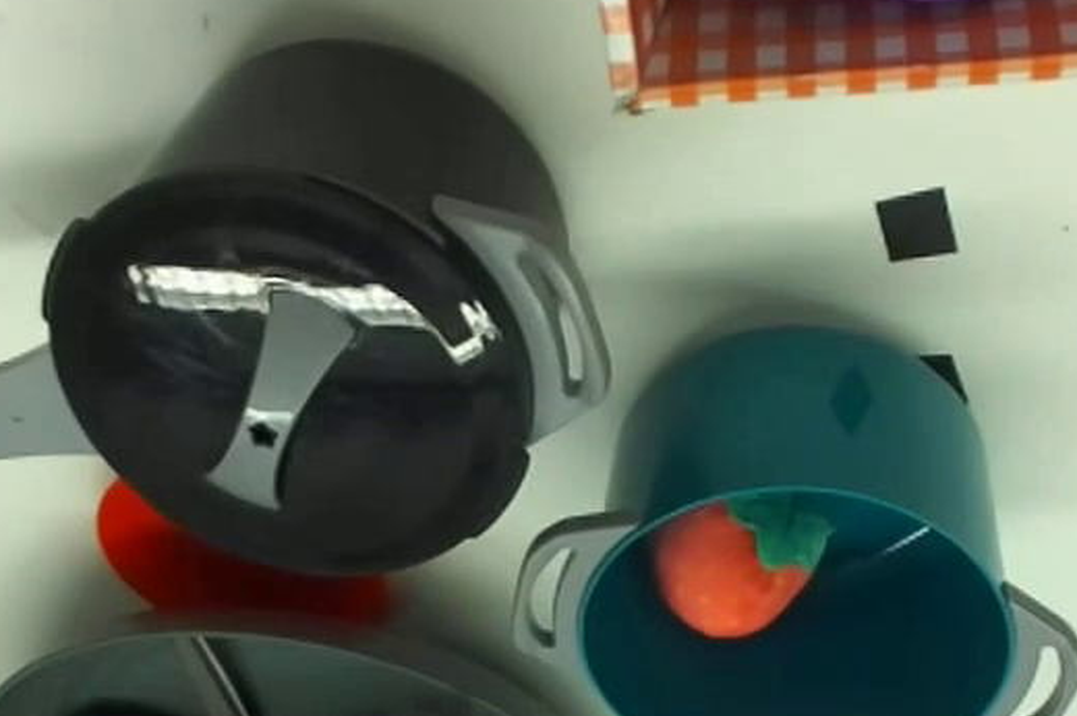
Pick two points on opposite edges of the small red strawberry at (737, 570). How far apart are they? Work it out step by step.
Real size: about 4.7 cm
Opposite edges: (651, 570), (817, 570)
Size in pixels = 817 - 651 = 166 px
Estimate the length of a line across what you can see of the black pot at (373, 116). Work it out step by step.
Real size: about 11.0 cm
Opposite edges: (115, 201), (435, 555)
Size in pixels = sqrt((435 - 115)^2 + (555 - 201)^2) = 477 px
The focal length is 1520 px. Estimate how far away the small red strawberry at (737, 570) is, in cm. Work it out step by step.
Depth = focal length * real size / size in pixels = 1520 * 4.7 / 166 = 43.0 cm
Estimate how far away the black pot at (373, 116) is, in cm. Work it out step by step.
Depth = focal length * real size / size in pixels = 1520 * 11.0 / 477 = 35.1 cm
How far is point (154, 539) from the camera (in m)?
0.496
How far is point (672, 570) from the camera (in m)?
0.427
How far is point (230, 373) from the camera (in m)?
0.342
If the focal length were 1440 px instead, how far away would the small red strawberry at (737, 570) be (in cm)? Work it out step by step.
Depth = focal length * real size / size in pixels = 1440 * 4.7 / 166 = 40.8 cm
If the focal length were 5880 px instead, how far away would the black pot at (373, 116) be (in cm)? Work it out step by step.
Depth = focal length * real size / size in pixels = 5880 * 11.0 / 477 = 135.6 cm
